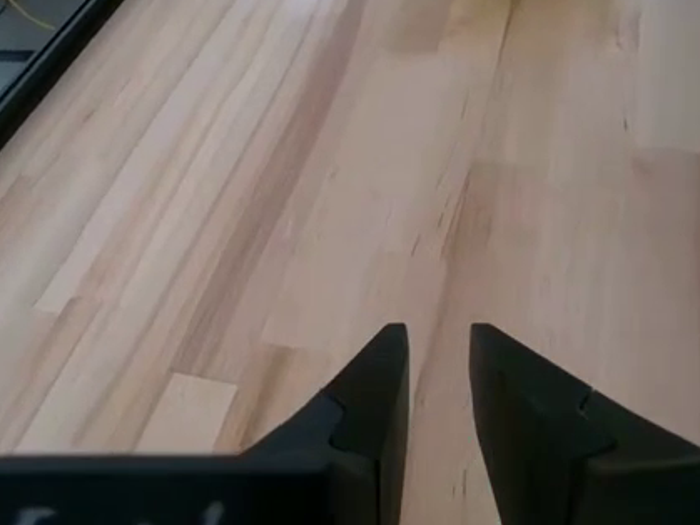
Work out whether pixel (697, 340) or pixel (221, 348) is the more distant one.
pixel (221, 348)
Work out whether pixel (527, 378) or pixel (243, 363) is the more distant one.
pixel (243, 363)
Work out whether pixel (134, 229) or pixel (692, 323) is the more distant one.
pixel (134, 229)
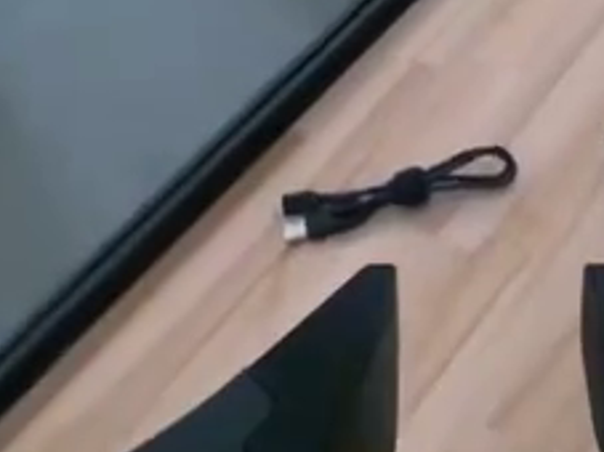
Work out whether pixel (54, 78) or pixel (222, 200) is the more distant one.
pixel (54, 78)
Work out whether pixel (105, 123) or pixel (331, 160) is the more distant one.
pixel (105, 123)
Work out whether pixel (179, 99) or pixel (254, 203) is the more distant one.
pixel (179, 99)
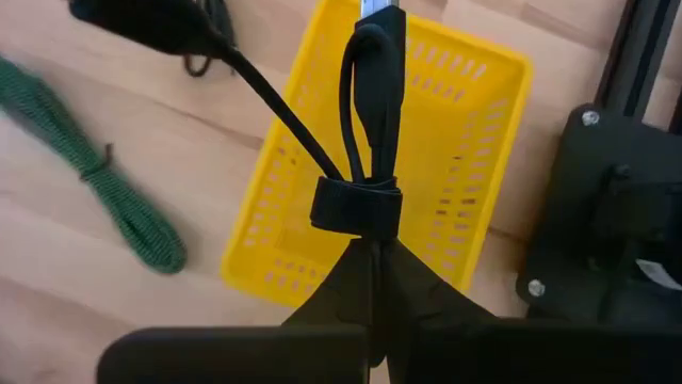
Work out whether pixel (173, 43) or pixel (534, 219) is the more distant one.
pixel (534, 219)
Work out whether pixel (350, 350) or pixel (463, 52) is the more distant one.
pixel (463, 52)
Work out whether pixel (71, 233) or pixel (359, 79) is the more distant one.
pixel (71, 233)
